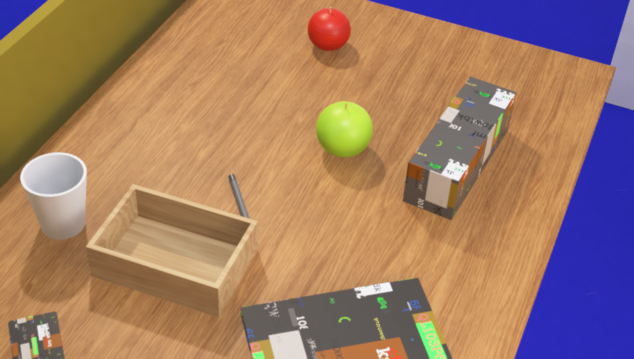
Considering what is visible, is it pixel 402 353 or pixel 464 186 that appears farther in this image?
pixel 464 186

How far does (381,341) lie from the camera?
109.8 centimetres

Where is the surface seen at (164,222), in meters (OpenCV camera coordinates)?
(-0.190, 0.054, 1.232)

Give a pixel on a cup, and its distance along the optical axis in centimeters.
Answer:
(54, 179), 121.8 centimeters

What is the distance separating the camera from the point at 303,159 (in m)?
1.34

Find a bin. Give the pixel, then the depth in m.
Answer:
(173, 247), 1.206 m

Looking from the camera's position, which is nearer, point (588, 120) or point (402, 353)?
point (402, 353)

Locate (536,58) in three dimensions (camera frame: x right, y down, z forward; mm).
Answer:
(339, -186, 1528)

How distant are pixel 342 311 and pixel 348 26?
52.8 centimetres

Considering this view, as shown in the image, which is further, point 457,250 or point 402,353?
point 457,250

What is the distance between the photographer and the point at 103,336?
1107 mm

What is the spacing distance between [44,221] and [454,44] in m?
0.70

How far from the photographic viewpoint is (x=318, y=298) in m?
1.14

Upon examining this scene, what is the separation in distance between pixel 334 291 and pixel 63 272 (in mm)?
322

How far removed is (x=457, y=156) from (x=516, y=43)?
1.255ft

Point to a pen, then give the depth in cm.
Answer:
(238,196), 126.6 cm

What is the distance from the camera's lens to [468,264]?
120.9 centimetres

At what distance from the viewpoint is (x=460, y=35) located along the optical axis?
5.135ft

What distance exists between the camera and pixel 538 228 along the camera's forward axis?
1258 millimetres

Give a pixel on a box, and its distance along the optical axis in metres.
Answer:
(458, 147), 1.261 metres

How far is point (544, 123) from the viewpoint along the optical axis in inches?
55.61
